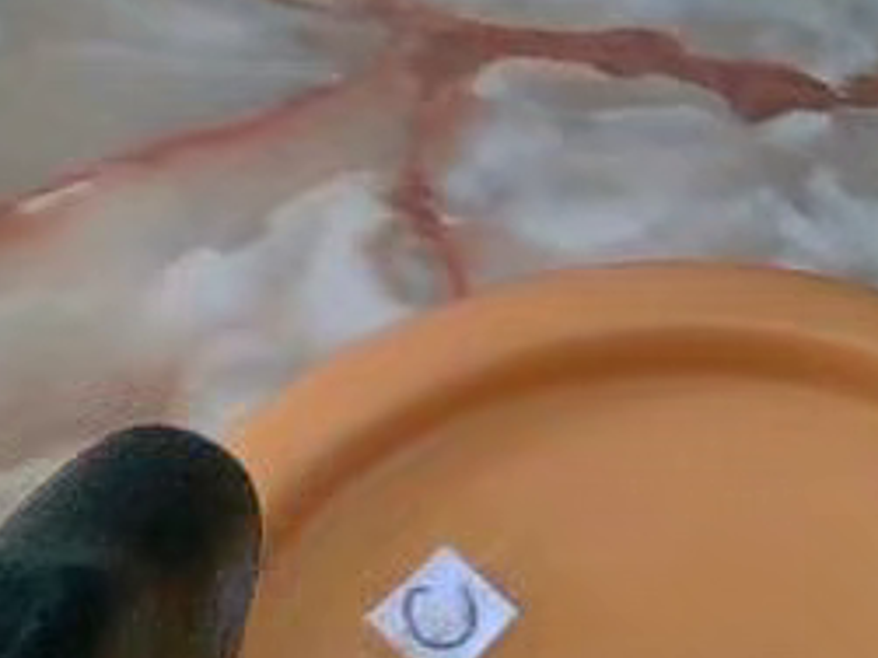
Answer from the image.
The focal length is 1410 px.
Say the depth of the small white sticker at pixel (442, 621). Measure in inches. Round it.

Estimated at 6 inches.

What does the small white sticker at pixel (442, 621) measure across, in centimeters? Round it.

1 centimeter

